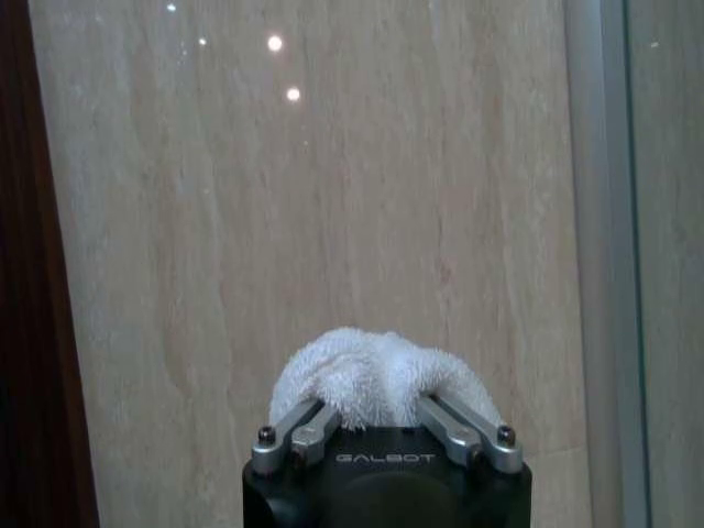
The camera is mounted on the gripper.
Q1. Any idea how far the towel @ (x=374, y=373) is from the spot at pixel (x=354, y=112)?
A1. 0.223 meters

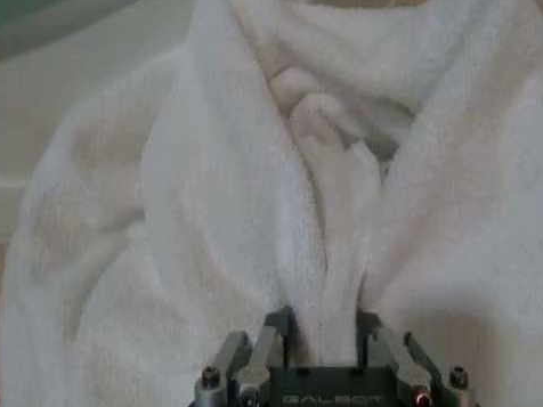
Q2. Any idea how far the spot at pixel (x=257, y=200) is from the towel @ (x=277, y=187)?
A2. 0.018 meters

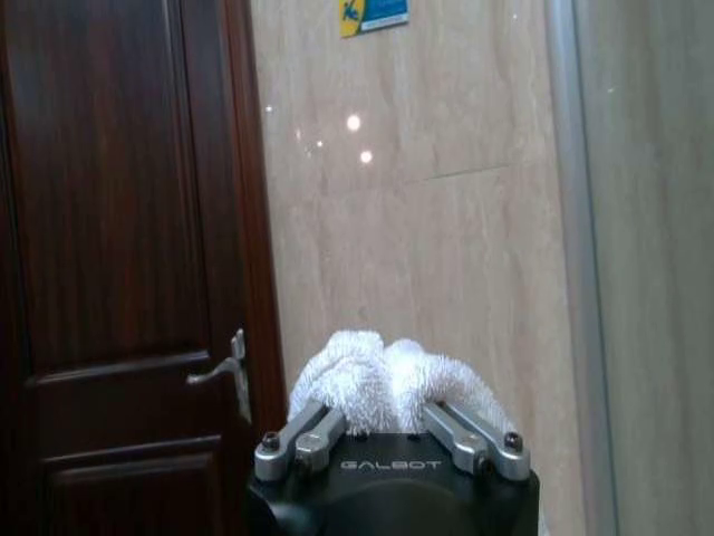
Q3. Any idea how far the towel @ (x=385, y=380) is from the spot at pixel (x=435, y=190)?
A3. 0.495 meters

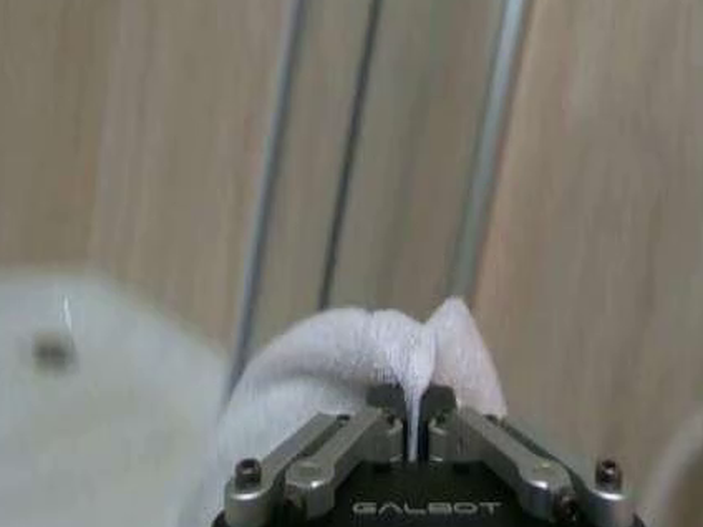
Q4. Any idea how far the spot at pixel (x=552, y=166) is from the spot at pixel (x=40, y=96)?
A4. 0.923 meters

